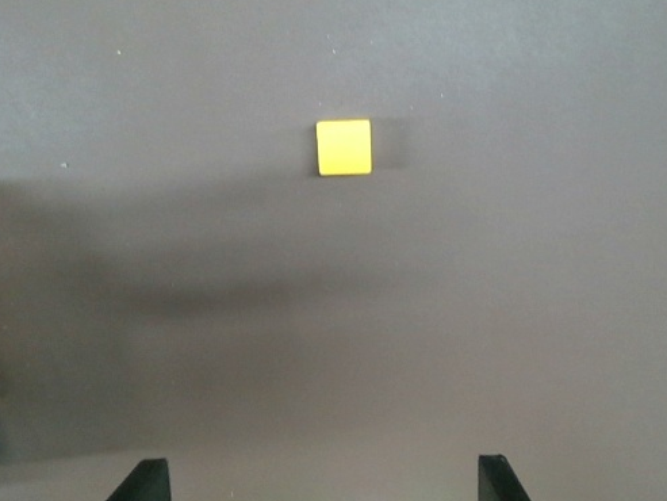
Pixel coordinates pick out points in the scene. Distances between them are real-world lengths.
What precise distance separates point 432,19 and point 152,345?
0.47m

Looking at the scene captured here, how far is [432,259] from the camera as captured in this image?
0.57m

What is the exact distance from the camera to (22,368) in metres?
0.65

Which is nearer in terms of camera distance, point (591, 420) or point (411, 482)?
point (591, 420)

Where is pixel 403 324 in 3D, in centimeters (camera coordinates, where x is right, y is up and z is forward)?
(8.1, -8.4, 59.1)

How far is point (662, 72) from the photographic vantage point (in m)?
0.49

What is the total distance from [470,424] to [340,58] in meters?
0.44

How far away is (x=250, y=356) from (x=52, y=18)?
15.85 inches

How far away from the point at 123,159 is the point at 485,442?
52.9 cm

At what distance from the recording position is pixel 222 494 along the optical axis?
0.68m

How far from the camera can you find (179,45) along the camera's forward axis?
1.726 feet

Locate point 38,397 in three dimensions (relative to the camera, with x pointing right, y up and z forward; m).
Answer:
(-0.367, -0.184, 0.659)

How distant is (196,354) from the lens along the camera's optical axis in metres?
0.62

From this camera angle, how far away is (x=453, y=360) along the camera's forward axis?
1.968ft

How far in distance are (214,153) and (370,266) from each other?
20.2 cm

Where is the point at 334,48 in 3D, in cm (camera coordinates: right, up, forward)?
(0.2, 19.5, 51.4)

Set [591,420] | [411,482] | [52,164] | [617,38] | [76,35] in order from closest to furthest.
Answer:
1. [617,38]
2. [76,35]
3. [52,164]
4. [591,420]
5. [411,482]

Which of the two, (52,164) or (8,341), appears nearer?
(52,164)

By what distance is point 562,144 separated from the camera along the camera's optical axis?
20.50 inches

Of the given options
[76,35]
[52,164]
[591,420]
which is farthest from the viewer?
[591,420]

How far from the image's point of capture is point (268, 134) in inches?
21.41

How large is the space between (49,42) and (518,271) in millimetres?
534
